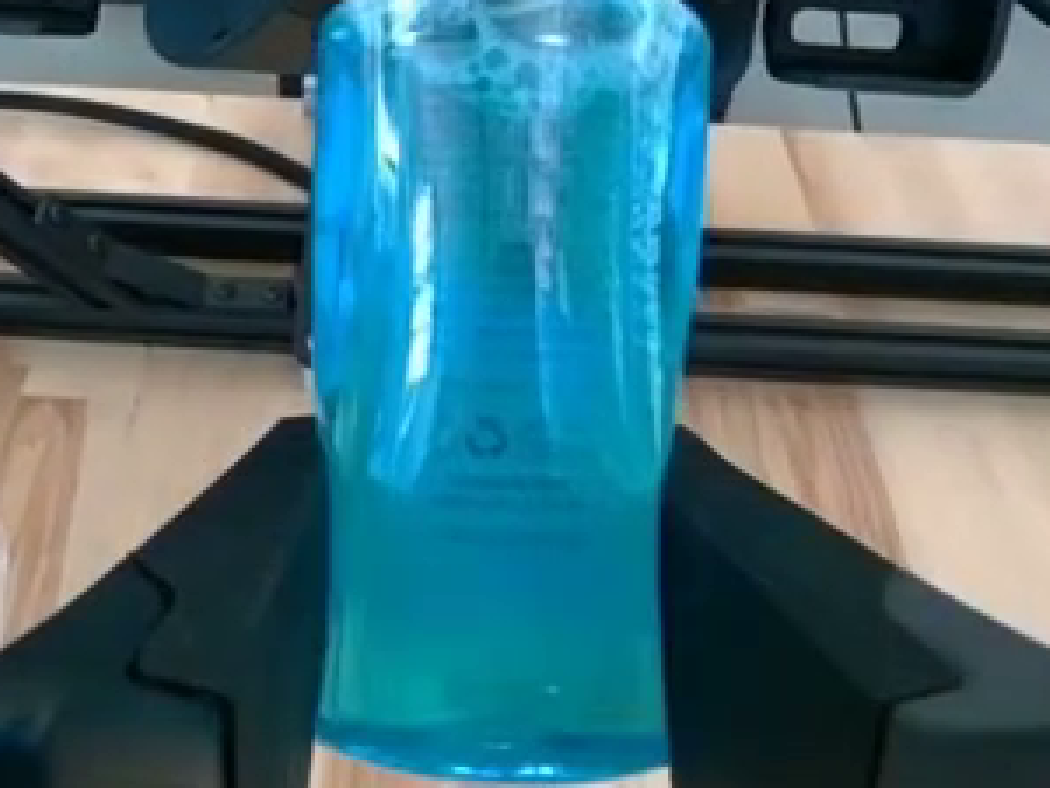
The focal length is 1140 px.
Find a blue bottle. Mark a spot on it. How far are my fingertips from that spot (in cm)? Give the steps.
Where the fingertips would meet: at (476, 468), depth: about 10.9 cm
Blue bottle: at (498, 341), depth: about 9.3 cm
Ahead = object depth - fingertip depth = 9.3 - 10.9 = -1.6 cm
Right of the fingertips: about 0.0 cm
Down from the fingertips: about -1.3 cm
Total distance = sqrt(ahead^2 + right^2 + down^2) = sqrt((-1.6)^2 + 0.0^2 + (-1.3)^2) = 2.1 cm
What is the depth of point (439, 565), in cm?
9.3
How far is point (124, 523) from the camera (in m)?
0.418
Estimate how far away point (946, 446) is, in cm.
45.7
